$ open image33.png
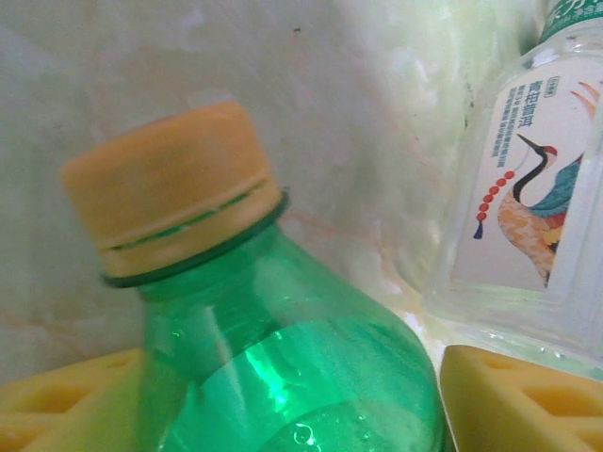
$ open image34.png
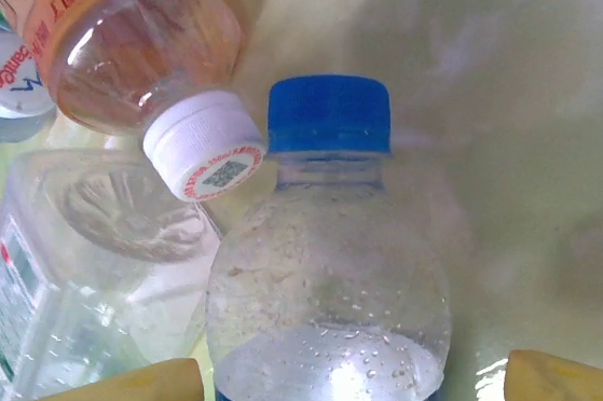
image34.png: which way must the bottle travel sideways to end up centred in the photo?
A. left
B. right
B. right
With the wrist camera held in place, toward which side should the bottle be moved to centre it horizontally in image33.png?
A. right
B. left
B. left
